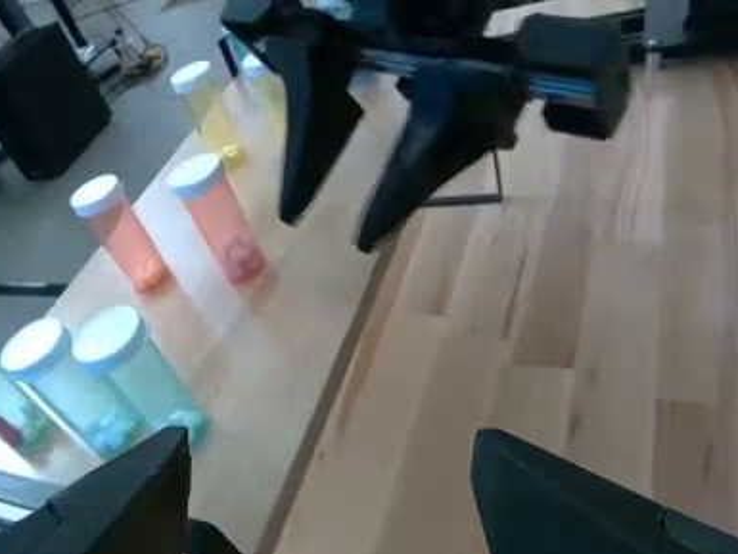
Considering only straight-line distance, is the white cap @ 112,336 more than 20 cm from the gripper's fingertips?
no
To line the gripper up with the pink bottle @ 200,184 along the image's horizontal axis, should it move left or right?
left
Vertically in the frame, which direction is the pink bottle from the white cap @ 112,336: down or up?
up
